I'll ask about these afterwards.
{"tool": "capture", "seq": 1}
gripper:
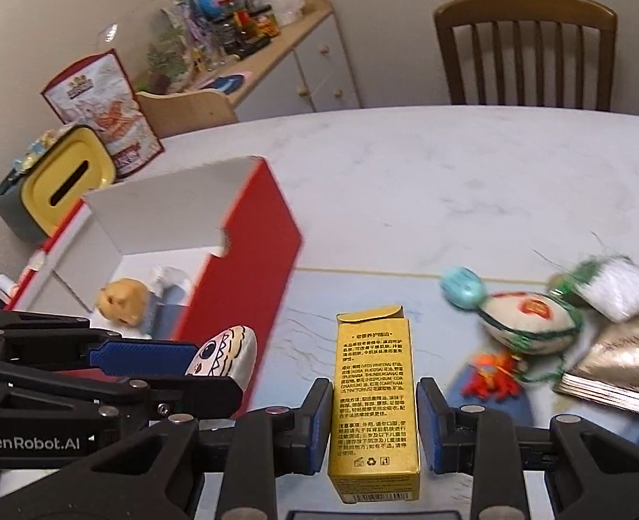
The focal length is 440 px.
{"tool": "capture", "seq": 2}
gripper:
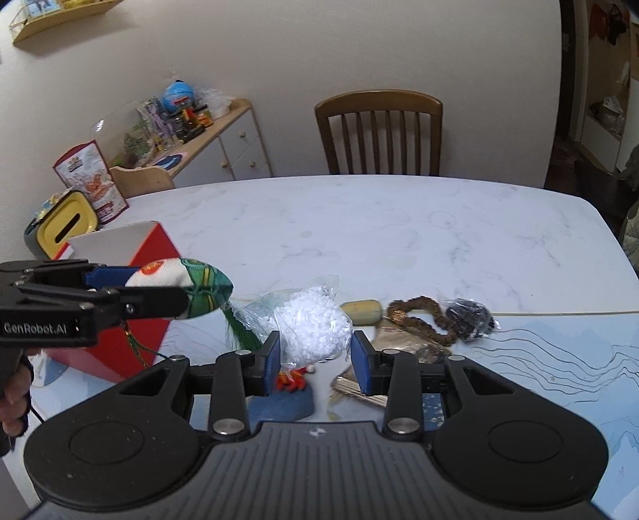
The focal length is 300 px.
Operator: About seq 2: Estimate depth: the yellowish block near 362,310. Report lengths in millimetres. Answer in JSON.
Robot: {"estimate_mm": 322}
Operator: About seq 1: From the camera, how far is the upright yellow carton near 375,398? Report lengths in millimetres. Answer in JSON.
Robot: {"estimate_mm": 142}
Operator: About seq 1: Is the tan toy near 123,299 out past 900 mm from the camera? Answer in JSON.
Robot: {"estimate": false}
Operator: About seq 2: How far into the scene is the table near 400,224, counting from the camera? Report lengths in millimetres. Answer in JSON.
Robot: {"estimate_mm": 437}
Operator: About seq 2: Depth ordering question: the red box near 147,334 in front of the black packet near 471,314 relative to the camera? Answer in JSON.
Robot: {"estimate": false}
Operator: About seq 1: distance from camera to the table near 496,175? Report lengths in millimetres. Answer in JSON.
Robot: {"estimate_mm": 446}
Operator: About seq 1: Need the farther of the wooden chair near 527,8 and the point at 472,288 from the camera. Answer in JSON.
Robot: {"estimate": "wooden chair near 527,8"}
